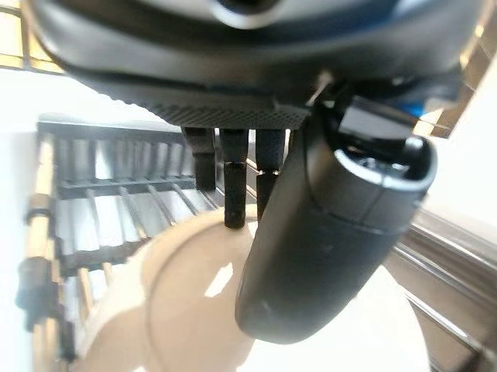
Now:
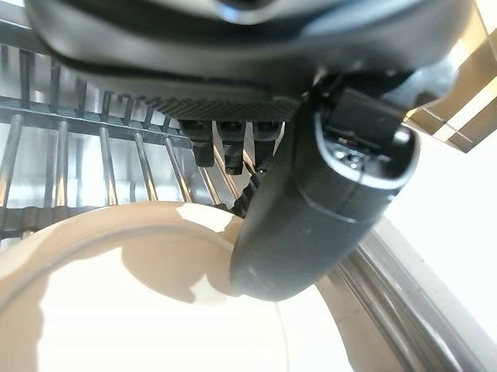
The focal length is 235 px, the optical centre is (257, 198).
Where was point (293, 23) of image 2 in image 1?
on the gripper
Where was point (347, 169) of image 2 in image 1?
moved
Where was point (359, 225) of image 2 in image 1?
on the gripper
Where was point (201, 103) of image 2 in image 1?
on the gripper
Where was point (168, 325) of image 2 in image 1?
hidden
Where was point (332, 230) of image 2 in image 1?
on the gripper
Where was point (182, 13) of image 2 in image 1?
on the gripper
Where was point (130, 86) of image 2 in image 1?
on the gripper
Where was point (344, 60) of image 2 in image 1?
on the gripper
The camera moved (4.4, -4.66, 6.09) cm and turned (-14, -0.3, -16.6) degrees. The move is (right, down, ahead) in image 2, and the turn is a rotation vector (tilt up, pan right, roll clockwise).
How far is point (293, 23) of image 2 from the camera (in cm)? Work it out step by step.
Same point in image 1: it moves with the camera, so can't triangulate
Estimated depth ≈ 4.2 cm
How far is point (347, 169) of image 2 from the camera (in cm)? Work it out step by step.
Same point in image 1: it moved, so can't triangulate
Estimated depth ≈ 5.0 cm
